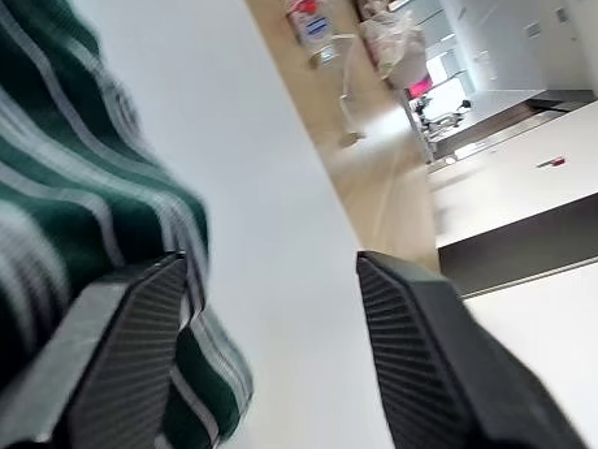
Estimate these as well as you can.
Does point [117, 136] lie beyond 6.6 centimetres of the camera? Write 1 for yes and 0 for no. 1
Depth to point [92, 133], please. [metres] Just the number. 0.131
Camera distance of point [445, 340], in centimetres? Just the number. 6.2
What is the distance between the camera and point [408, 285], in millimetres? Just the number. 73
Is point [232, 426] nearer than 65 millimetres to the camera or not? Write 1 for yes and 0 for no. 0
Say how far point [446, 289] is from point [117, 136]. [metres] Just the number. 0.121
